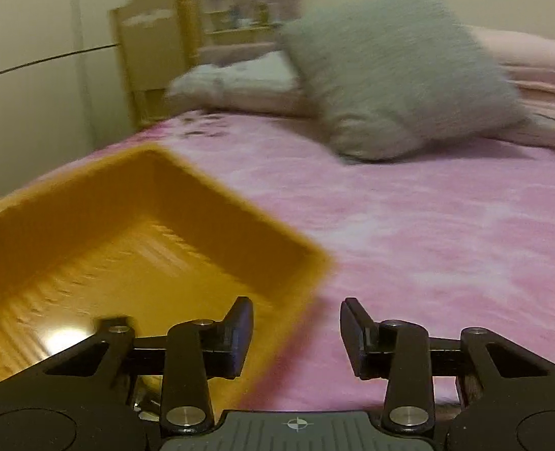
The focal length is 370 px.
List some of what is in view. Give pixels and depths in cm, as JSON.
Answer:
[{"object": "bed", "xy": [501, 230], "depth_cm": 41.3}, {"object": "tilted yellow tray", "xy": [59, 215], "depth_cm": 26.8}, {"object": "grey cushion", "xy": [400, 77], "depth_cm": 60.3}]

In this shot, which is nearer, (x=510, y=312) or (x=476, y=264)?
(x=510, y=312)

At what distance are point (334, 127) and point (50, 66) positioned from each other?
4.710ft

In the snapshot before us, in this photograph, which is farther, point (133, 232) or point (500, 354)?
point (133, 232)

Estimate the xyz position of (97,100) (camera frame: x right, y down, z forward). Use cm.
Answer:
(-90.0, -61.1, 167.0)

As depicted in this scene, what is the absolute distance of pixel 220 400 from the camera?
0.17 meters

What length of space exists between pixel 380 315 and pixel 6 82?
163.8cm

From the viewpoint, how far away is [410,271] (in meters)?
0.36

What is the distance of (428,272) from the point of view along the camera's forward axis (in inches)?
13.95

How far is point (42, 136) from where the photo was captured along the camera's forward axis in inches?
56.43

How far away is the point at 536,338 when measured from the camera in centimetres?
25.5

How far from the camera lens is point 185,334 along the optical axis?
3.50 inches

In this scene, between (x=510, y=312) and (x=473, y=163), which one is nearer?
(x=510, y=312)

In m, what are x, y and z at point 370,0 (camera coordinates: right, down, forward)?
(0.191, -0.476, 0.686)

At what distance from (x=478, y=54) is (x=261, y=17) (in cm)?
168.6

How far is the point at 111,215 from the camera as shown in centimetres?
32.2

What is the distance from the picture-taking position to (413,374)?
69 millimetres

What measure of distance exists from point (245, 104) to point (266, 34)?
1.24 meters
